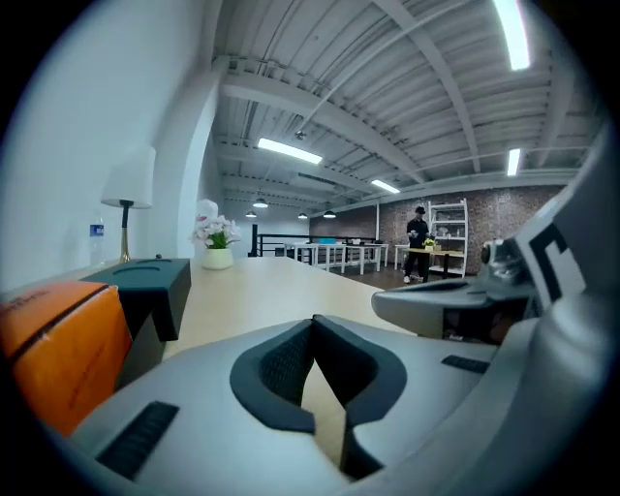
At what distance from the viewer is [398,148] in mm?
2260

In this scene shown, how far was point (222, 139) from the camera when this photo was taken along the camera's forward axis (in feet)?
6.548

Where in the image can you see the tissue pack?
(58, 349)

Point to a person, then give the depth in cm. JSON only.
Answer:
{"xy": [419, 232], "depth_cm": 238.1}

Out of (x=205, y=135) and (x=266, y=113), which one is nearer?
(x=205, y=135)

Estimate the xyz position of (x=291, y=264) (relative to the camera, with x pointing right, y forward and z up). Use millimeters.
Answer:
(-95, 669, -84)

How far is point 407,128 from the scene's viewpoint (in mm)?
1713

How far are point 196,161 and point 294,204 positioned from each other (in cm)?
341.9

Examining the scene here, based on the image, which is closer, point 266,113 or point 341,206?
point 266,113

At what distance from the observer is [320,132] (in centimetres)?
205.9

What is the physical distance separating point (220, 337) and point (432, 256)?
14.359 feet

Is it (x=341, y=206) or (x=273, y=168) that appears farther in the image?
(x=341, y=206)

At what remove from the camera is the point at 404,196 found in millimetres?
3641

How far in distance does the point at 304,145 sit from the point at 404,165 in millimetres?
1997

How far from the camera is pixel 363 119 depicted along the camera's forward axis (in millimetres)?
1721

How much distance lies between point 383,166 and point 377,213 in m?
1.496

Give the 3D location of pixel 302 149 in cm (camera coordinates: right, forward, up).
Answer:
(-13.4, 194.0, 145.0)

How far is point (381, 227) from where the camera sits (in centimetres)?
418.5

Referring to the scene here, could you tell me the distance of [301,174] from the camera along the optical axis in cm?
338.0
